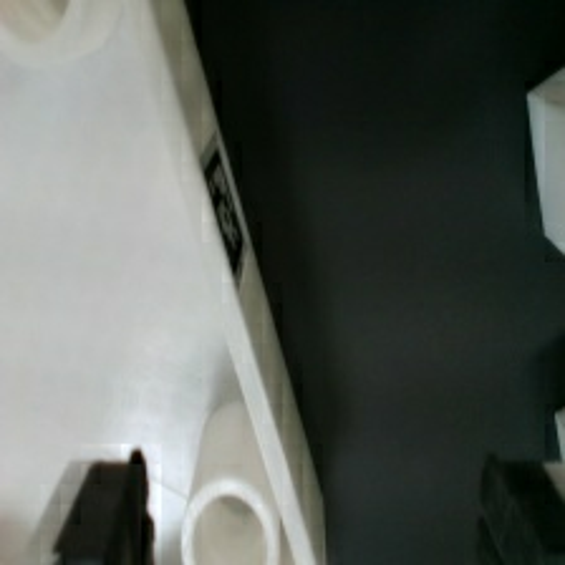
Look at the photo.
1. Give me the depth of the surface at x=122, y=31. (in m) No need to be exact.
The depth is 0.13 metres.
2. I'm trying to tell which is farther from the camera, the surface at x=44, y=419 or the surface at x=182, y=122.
The surface at x=44, y=419.
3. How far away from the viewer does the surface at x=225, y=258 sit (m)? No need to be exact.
That's 0.11 metres.
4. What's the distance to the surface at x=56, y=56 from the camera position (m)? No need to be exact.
It's 0.13 metres away.
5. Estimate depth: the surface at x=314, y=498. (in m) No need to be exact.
Looks like 0.15 metres.
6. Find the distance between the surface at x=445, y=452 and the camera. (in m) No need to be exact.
Roughly 0.16 metres from the viewpoint.
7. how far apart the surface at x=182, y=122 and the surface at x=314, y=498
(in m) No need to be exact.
Straight line: 0.09 metres.
